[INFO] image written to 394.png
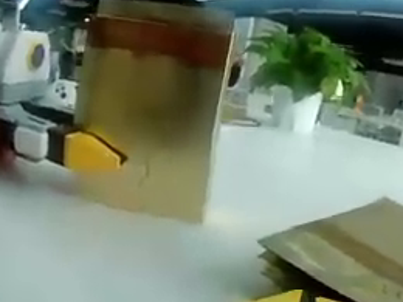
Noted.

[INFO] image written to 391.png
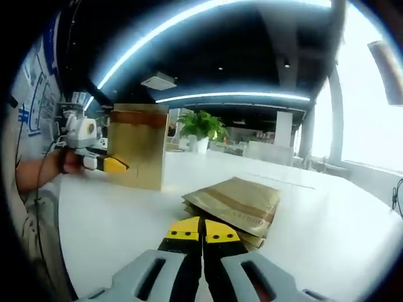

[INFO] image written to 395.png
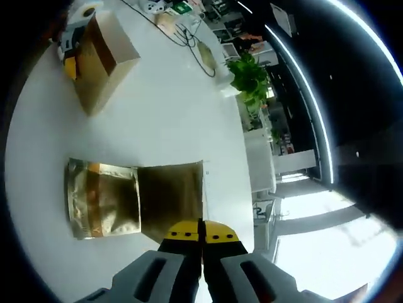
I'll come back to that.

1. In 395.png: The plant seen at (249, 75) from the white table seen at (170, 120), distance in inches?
20.4 in.
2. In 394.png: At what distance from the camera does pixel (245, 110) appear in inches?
42.2 in.
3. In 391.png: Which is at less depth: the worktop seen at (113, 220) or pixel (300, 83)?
The worktop seen at (113, 220).
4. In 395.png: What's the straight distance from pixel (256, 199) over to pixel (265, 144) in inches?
67.2 in.
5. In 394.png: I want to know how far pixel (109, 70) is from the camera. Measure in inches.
10.1 in.
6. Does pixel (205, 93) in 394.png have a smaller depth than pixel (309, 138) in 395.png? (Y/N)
Y.
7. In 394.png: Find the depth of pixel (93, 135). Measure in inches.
10.6 in.
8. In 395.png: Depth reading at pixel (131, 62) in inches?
4.3 in.
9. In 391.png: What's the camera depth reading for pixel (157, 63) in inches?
107.8 in.
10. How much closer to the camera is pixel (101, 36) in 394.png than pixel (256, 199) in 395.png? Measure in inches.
83.7 in.
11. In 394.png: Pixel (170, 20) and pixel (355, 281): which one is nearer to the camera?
Pixel (355, 281).
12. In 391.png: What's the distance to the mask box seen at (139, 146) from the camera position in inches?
9.1 in.
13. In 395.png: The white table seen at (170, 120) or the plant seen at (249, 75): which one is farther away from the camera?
The plant.
